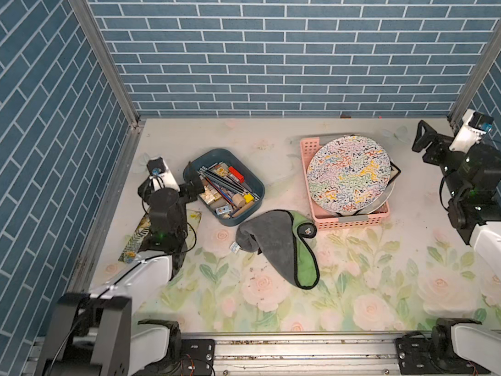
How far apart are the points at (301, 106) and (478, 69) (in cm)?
59.0
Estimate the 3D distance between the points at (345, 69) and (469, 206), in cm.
63.0
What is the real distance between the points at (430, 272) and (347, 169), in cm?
34.8
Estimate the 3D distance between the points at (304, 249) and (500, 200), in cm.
63.1
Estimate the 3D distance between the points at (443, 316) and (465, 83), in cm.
75.6
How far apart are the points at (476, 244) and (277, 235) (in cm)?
48.6
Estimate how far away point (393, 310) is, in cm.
82.2
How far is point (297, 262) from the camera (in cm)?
88.4
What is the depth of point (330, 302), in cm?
83.2
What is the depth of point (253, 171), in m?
1.079
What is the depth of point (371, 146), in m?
1.004
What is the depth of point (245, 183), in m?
1.034
